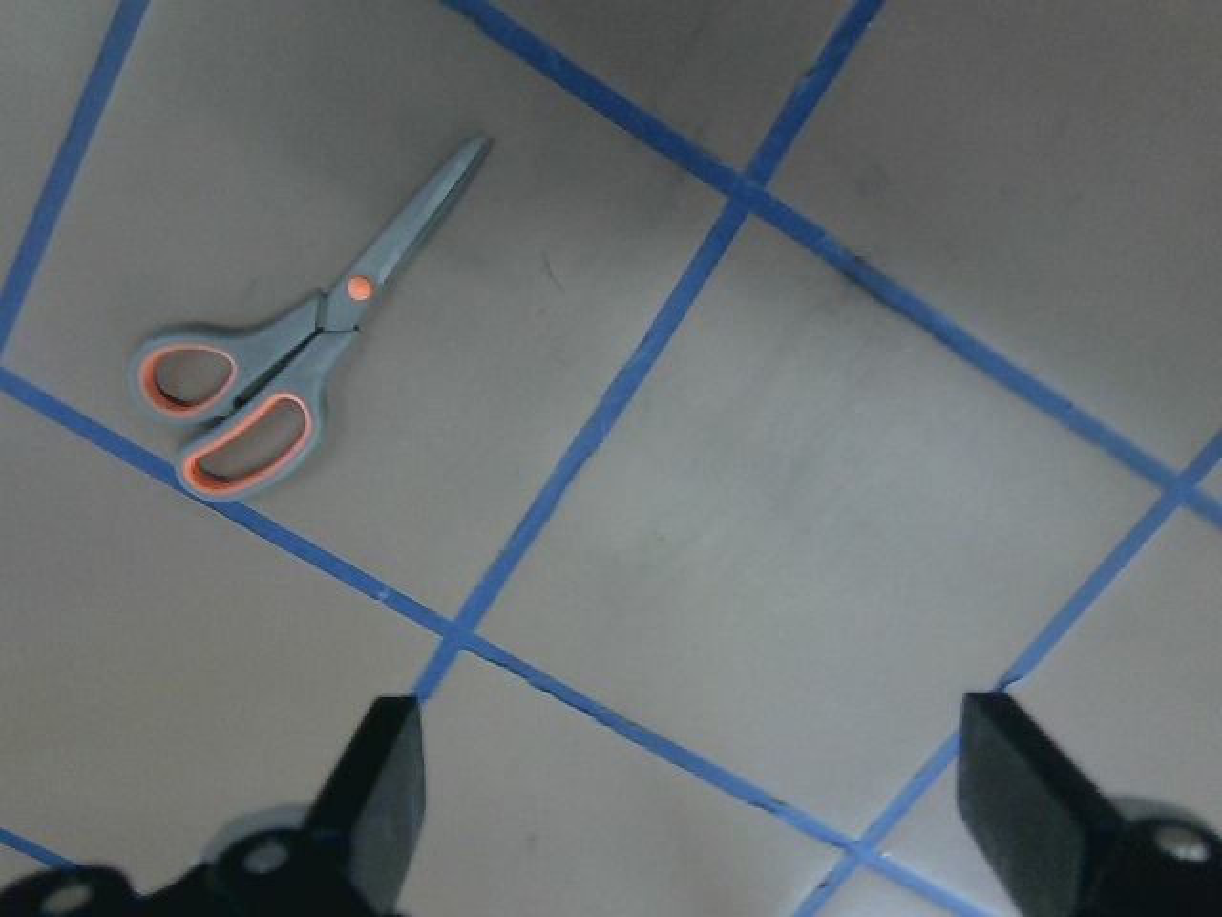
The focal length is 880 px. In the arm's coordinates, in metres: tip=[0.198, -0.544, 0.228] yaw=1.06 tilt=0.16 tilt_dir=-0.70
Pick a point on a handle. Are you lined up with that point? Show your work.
Handle: at (294, 390)
Going straight down, the gripper lands at: (660, 456)
Offset right in the picture ~ -0.154 m
Offset up in the picture ~ 0.031 m
Picture right, in the arm's axes = (cos(yaw), sin(yaw)) = (cos(1.06), sin(1.06)) = (0.489, 0.872)
Picture up, in the arm's axes = (-sin(yaw), cos(yaw)) = (-0.872, 0.489)
Move = offset right * picture right + offset up * picture up = -0.154 * (0.489, 0.872) + 0.031 * (-0.872, 0.489) = (-0.102, -0.119) m
Target = tip + move = (0.198, -0.544) + (-0.102, -0.119) = (0.096, -0.663) m
Distance to move = sqrt((-0.102)**2 + (-0.119)**2) = 0.157 m
Lined up (within 0.02 m)? 0.157 >= 0.02, so no
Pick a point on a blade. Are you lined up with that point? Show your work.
Blade: at (434, 199)
Going straight down, the gripper lands at: (660, 456)
Offset right in the picture ~ -0.092 m
Offset up in the picture ~ 0.108 m
Picture right, in the arm's axes = (cos(yaw), sin(yaw)) = (cos(1.06), sin(1.06)) = (0.489, 0.872)
Picture up, in the arm's axes = (-sin(yaw), cos(yaw)) = (-0.872, 0.489)
Move = offset right * picture right + offset up * picture up = -0.092 * (0.489, 0.872) + 0.108 * (-0.872, 0.489) = (-0.139, -0.027) m
Target = tip + move = (0.198, -0.544) + (-0.139, -0.027) = (0.059, -0.571) m
Distance to move = sqrt((-0.139)**2 + (-0.027)**2) = 0.142 m
Lined up (within 0.02 m)? 0.142 >= 0.02, so no
